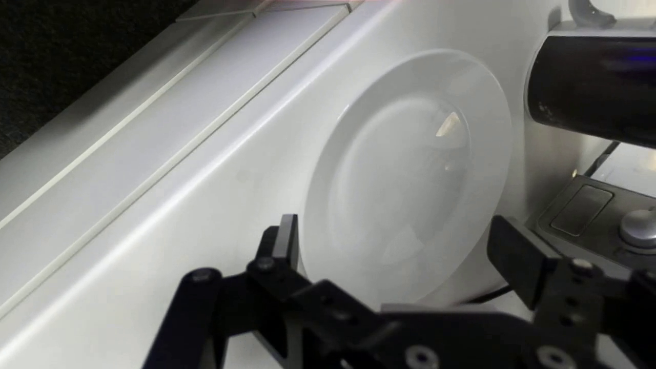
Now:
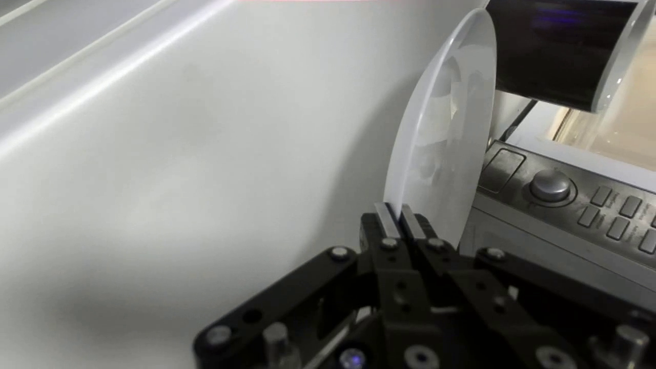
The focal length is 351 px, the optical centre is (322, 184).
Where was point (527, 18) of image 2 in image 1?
[584, 62]
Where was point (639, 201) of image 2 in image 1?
out of view
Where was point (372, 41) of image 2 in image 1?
[407, 115]
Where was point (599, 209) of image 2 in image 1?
out of view
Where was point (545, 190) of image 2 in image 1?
[634, 235]
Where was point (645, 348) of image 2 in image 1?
on the gripper
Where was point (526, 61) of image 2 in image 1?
[588, 106]
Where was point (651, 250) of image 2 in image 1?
out of view
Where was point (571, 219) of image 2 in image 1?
out of view
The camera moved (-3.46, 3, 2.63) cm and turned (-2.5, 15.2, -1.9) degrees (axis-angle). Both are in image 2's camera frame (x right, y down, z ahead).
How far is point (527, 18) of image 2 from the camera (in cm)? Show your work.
Match in image 1: (584, 62)
Lens distortion: small
Without the rotation = (584, 62) rotated by (2.5, -15.2, 1.9) degrees = (466, 69)
Shift in x = 466 - 527 = -61 px
Pixels from centre = 466 - 322 = 144 px
Depth = (focal length * move right - pixels from centre * move ahead) / shift = (351 * (-3.46) - 144 * 2.63) / (-61) = (-1214.46 - 378.72) / (-61) = -1593.18 / (-61) = 26.1 cm
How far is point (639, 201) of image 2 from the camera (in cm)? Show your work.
Match in image 1: out of view, so can't triangulate
Depth: about 30.6 cm
